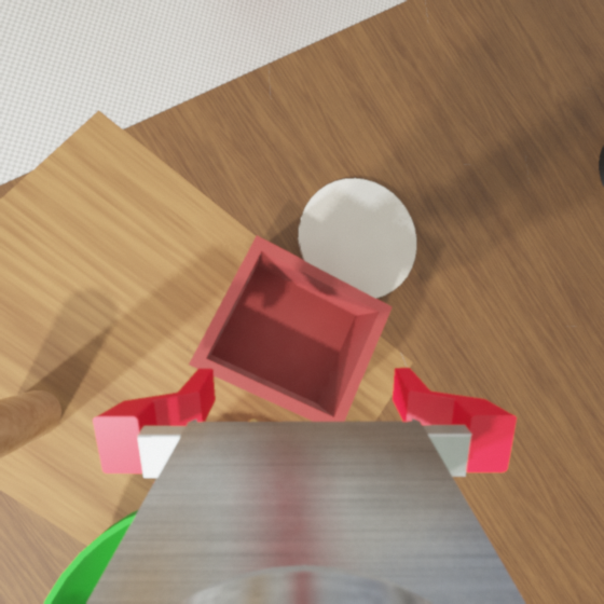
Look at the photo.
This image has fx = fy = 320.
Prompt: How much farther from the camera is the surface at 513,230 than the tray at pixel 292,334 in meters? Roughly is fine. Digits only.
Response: 0.05

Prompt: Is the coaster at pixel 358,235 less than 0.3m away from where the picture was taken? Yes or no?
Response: Yes

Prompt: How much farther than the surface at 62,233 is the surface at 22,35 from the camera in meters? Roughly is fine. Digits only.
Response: 0.65

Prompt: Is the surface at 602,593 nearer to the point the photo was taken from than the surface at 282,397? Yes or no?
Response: No

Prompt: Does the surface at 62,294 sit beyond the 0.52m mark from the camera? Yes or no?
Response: No

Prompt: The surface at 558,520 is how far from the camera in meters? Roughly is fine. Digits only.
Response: 0.27

